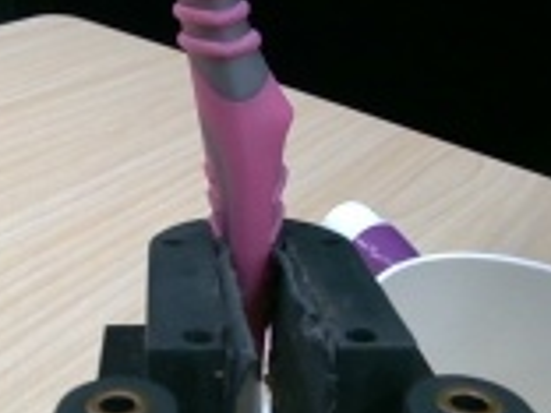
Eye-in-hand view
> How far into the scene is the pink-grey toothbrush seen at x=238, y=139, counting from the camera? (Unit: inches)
3.6
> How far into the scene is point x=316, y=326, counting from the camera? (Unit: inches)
3.3
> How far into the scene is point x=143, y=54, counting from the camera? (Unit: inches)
22.4
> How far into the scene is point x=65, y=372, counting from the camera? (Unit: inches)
10.3
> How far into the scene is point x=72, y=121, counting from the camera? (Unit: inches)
17.6
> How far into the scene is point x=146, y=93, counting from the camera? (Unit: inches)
19.8
